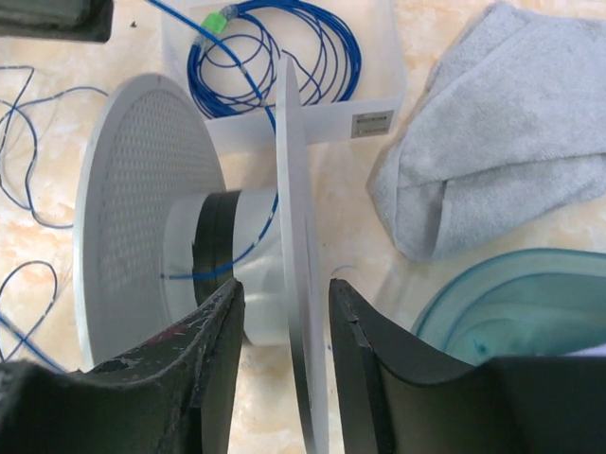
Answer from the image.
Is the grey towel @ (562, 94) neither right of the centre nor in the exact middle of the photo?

no

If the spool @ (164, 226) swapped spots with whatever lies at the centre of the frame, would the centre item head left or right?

left

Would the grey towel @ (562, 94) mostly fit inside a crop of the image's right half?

yes

